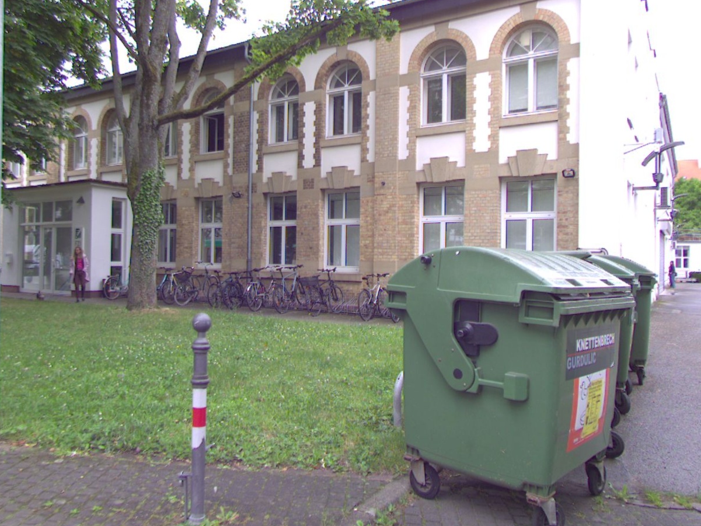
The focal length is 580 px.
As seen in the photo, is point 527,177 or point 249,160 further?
point 249,160

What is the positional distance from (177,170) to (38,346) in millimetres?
12620

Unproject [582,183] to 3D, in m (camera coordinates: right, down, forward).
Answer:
(4.98, -1.65, 12.90)

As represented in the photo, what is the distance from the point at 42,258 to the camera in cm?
1999

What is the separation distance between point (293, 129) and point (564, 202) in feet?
29.9

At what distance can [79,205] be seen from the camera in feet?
61.1

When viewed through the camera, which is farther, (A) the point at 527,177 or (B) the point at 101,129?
(B) the point at 101,129

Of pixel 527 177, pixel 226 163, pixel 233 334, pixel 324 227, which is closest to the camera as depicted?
pixel 233 334

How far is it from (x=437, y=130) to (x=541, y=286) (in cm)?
1228

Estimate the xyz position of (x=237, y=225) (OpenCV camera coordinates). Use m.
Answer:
(-3.50, -1.12, 17.72)

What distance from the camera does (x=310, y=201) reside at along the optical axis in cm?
1653

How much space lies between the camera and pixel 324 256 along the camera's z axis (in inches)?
651

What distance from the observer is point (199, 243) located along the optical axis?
19.0m

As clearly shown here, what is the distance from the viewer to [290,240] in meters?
20.8

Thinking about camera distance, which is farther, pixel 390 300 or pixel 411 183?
pixel 411 183

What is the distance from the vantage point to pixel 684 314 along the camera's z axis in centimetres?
1656

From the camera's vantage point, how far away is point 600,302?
3.21 metres

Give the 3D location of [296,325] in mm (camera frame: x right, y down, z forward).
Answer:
(-955, 1051, 10084)

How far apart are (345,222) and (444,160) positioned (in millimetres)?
3328

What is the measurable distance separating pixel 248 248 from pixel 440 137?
6.54 metres

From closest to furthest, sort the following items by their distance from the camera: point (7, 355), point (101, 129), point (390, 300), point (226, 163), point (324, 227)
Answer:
point (390, 300), point (7, 355), point (324, 227), point (226, 163), point (101, 129)

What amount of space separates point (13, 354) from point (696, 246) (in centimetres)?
6657

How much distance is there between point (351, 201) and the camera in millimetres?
16722
